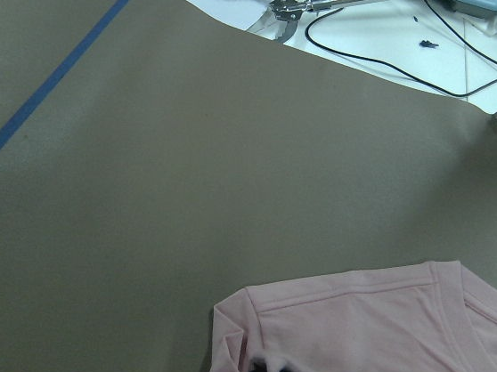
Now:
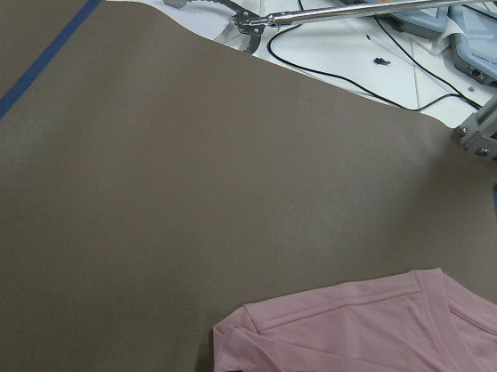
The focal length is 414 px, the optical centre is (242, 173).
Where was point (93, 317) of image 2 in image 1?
[104, 289]
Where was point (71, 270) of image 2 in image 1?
[88, 246]
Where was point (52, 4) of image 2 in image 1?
[87, 0]
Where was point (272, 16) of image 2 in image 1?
[310, 1]
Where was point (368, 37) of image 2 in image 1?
[415, 19]
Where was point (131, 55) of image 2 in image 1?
[157, 46]
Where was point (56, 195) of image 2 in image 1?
[79, 177]
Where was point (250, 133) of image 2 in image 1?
[269, 120]
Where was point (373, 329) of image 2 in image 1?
[378, 318]
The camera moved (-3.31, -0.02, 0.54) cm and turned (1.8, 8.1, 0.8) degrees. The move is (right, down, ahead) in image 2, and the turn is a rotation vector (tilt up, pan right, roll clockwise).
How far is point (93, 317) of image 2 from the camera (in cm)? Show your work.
Same point in image 1: (104, 289)
Lens distortion: small
Without the rotation = (104, 289) rotated by (-1.8, -8.1, -0.8) degrees = (35, 313)
Disparity in x = 35 - 93 = -58 px
Pixels from centre = 35 - 242 = -207 px
Depth = (focal length × move right - pixels from centre × move ahead) / disparity = (414 × (-3.31) - (-207) × 0.54) / (-58) = (-1370.34 - (-111.78)) / (-58) = -1258.56 / (-58) = 21.7 cm
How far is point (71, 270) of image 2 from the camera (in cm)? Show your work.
Same point in image 1: (88, 246)
Lens distortion: small
Without the rotation = (88, 246) rotated by (-1.8, -8.1, -0.8) degrees = (17, 268)
Disparity in x = 17 - 71 = -54 px
Pixels from centre = 17 - 242 = -225 px
Depth = (focal length × move right - pixels from centre × move ahead) / disparity = (414 × (-3.31) - (-225) × 0.54) / (-54) = (-1370.34 - (-121.5)) / (-54) = -1248.84 / (-54) = 23.1 cm
